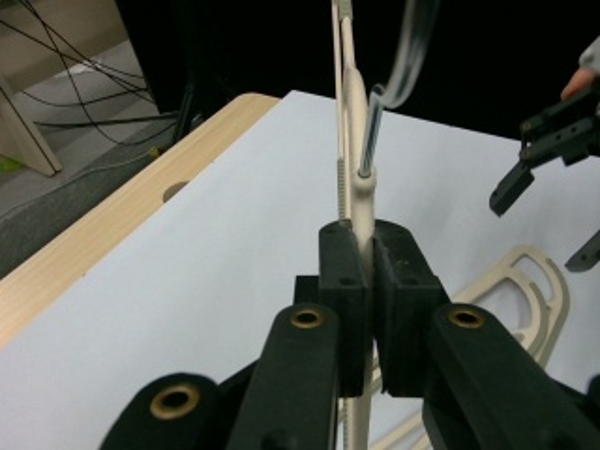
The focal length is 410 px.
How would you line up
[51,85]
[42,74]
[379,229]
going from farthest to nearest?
1. [51,85]
2. [42,74]
3. [379,229]

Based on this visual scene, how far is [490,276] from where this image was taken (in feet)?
1.155

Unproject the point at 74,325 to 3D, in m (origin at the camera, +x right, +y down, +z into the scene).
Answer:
(-0.198, 0.088, 0.369)

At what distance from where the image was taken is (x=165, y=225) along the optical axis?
443mm

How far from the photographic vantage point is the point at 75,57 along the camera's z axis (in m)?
1.482

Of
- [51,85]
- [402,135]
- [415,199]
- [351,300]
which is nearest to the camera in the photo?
[351,300]

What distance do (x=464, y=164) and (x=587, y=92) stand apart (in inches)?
8.13

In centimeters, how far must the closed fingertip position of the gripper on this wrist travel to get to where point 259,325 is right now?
25.7

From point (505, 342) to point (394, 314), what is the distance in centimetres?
2.1

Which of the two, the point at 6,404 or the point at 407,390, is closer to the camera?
the point at 407,390

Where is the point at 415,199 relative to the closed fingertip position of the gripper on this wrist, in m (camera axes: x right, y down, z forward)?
(0.107, -0.034, 0.322)

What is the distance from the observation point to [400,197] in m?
0.437

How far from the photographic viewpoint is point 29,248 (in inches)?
52.34

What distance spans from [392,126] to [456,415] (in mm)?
500

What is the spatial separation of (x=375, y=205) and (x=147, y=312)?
0.812 ft

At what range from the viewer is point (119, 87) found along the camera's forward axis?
202.7 centimetres

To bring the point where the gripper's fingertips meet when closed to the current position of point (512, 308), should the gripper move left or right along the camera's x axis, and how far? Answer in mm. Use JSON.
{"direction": "right", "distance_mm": 164}

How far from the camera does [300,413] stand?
5.0 centimetres

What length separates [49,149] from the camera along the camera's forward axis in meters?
1.542

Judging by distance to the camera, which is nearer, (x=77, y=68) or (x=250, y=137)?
(x=250, y=137)

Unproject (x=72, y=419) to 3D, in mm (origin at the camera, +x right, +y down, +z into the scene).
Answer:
(-169, 145, 312)

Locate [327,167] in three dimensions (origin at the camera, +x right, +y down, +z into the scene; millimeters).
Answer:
(33, -68, 483)

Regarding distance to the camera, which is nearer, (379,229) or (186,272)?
(379,229)

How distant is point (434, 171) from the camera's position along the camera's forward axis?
0.459 m

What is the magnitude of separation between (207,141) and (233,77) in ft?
3.014

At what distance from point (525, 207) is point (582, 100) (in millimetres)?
169

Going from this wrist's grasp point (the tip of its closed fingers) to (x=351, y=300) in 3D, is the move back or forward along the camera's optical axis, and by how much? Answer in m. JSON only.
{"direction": "back", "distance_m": 0.035}
